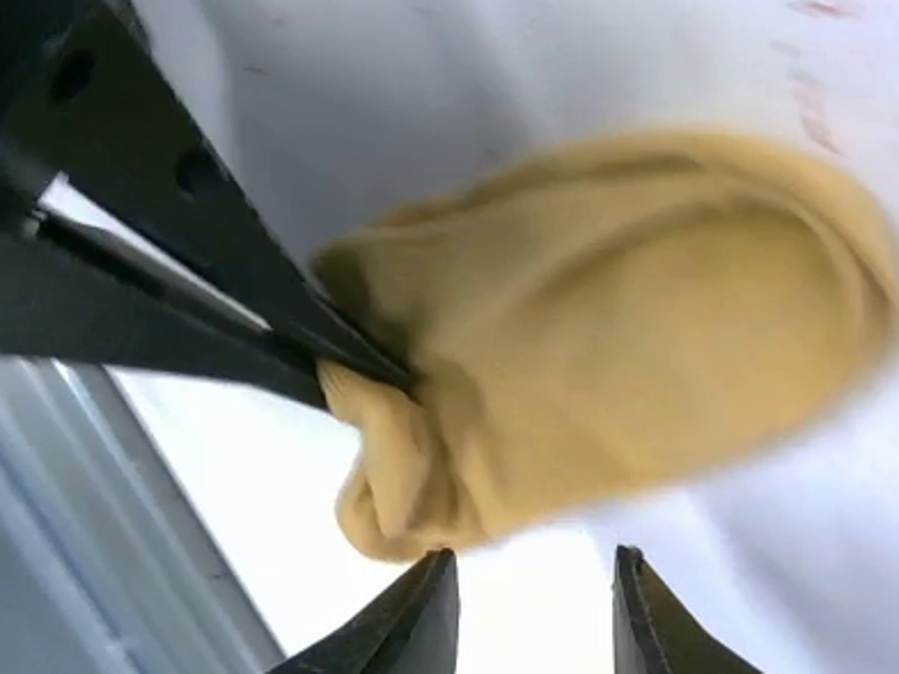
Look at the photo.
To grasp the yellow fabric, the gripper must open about 6.8 cm.
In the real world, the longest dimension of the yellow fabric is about 11.1 cm.
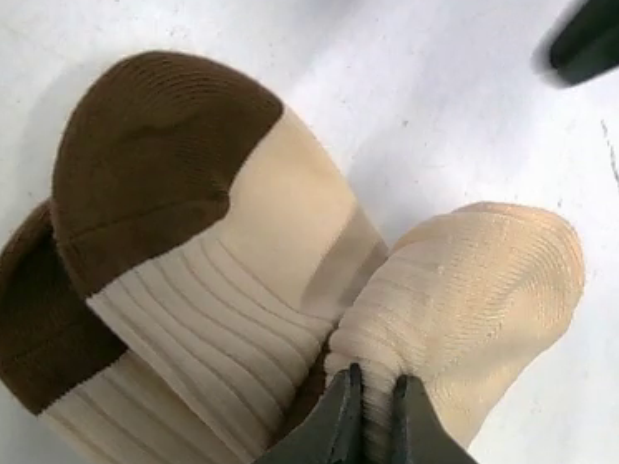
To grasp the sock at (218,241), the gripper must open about 7.4 cm.
